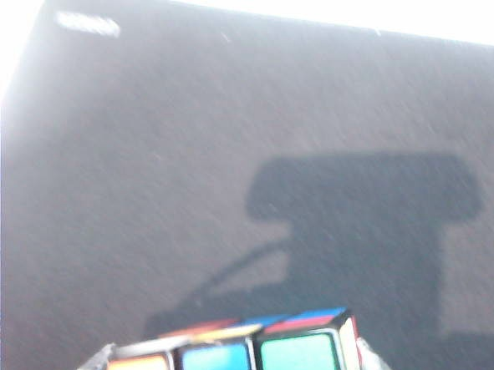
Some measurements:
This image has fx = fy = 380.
Q1. For the next grasp on the cube at (x=307, y=361), shift left or shift right?
A1. right

